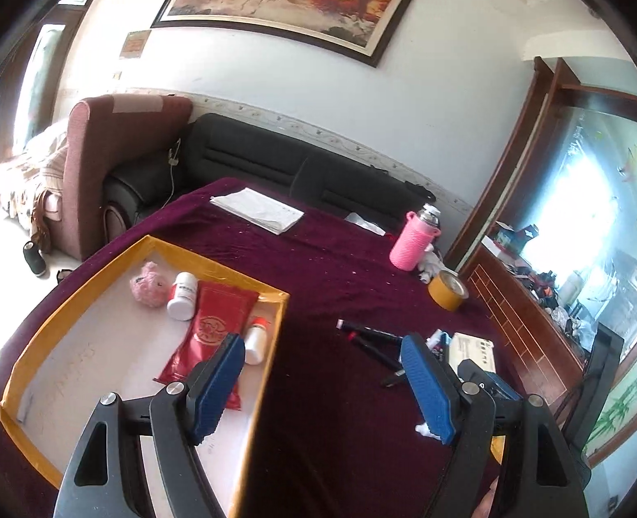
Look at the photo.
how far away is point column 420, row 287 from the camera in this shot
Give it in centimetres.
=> 61.1 centimetres.
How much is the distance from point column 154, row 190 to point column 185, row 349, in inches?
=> 47.8 inches.
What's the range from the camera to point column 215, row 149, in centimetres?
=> 140.1 centimetres.
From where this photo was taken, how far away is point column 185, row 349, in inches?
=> 8.6 inches.
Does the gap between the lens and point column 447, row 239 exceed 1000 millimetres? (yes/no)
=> Yes.
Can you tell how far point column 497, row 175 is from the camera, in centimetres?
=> 139.0 centimetres.
